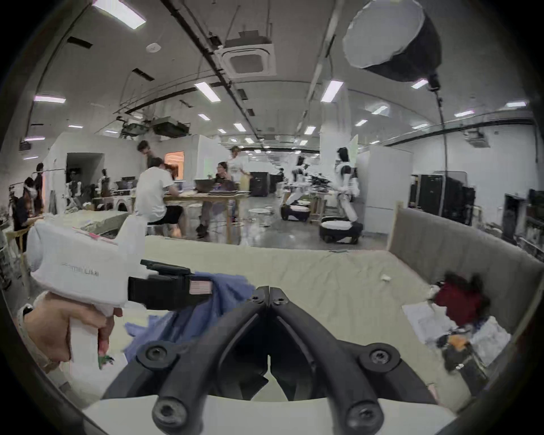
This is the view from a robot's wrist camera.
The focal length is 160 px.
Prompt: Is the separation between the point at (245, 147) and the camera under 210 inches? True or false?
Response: False

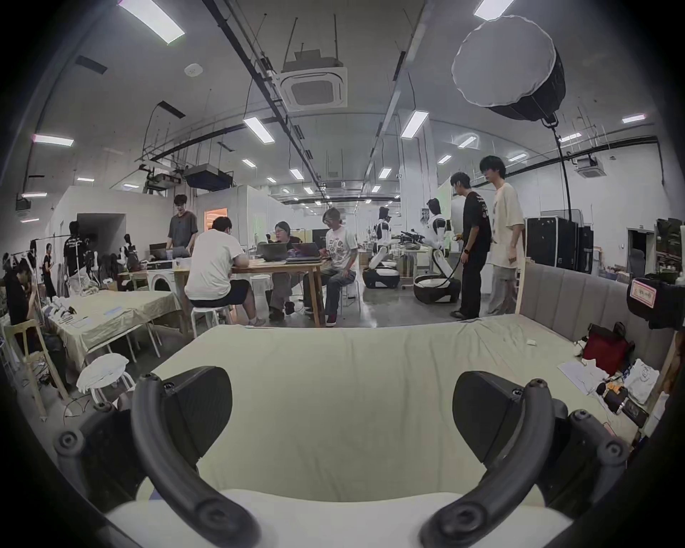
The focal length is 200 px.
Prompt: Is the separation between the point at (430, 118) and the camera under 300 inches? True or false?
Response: True

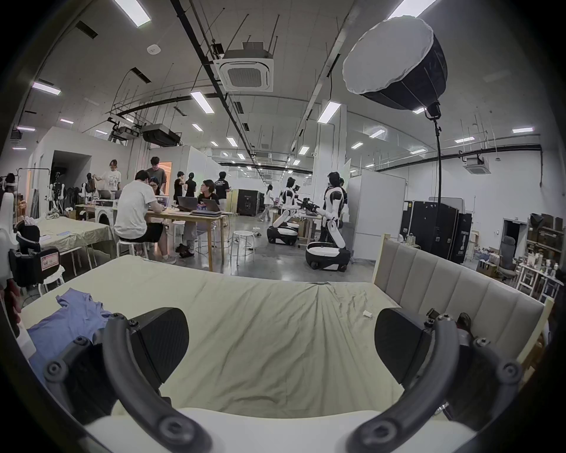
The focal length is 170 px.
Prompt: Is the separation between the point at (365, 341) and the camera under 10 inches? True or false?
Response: False

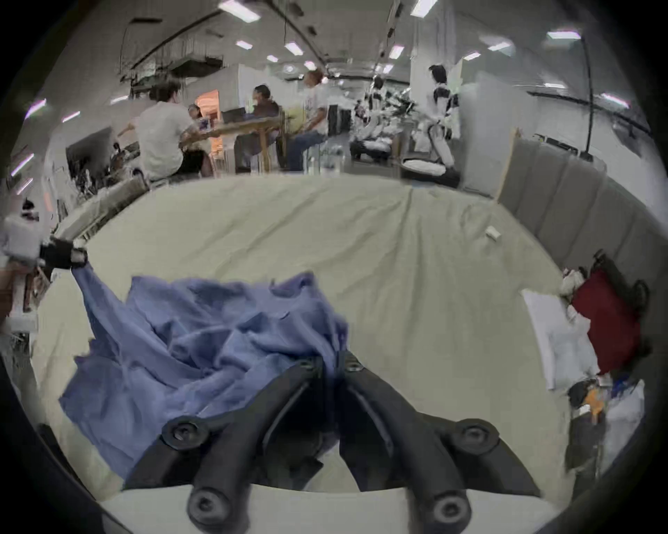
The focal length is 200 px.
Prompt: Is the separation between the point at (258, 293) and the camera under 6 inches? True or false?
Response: False

